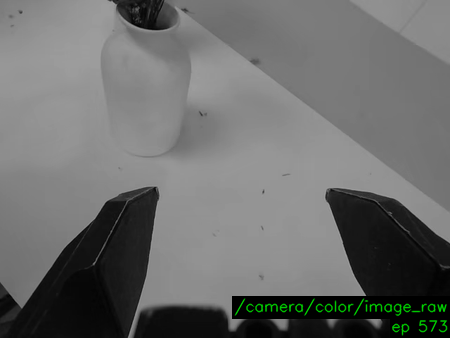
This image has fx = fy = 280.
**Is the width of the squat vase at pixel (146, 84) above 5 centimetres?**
yes

